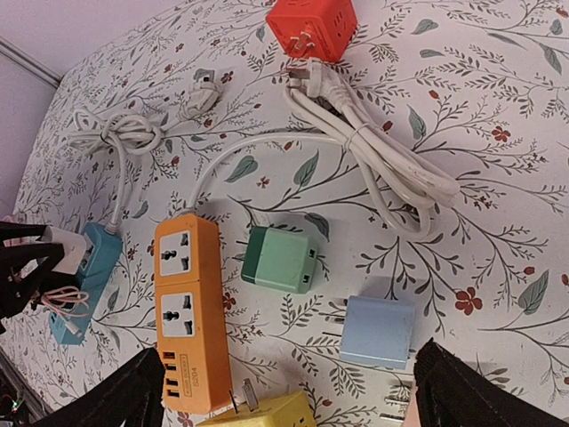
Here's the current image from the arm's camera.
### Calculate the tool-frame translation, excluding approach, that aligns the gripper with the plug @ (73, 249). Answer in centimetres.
left: 21.3; down: 5.4

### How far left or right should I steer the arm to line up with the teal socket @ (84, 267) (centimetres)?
left: 21.9

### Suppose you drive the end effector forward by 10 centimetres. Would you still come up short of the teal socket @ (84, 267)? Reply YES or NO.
YES.

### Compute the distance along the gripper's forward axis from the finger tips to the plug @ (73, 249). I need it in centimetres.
15.0

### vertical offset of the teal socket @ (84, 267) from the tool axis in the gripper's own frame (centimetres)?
down: 8.5

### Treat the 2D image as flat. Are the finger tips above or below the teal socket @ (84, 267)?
Below.

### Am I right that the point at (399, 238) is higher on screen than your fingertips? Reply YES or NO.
YES.

